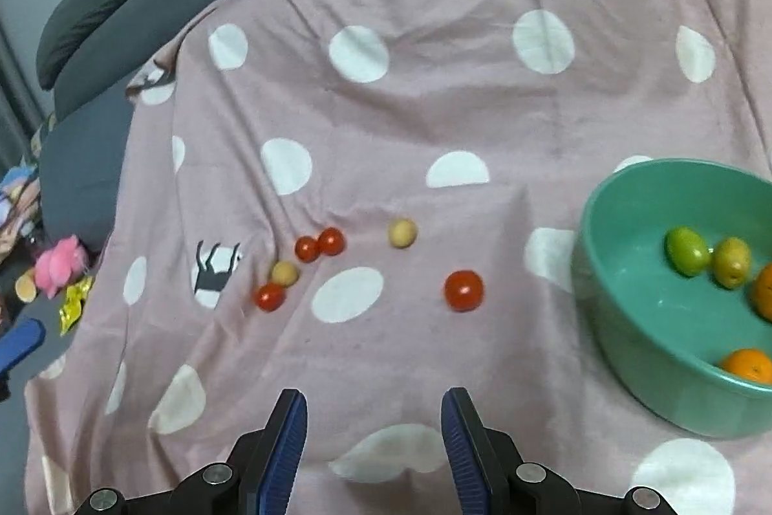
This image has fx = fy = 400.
(1) Which way could the green fruit located at (x=686, y=250) slide in the image and risk hitting the red tomato located at (x=463, y=288), left or right?
Solution: Left
(2) With x increasing to the right across the image, is the x-coordinate of the red tomato located at (x=463, y=288) greater than that of the green fruit located at (x=686, y=250)?
Solution: No
(3) Which side of the green bowl located at (x=639, y=335) would you tap to send it away from the middle of the picture, right or left?
Solution: Left
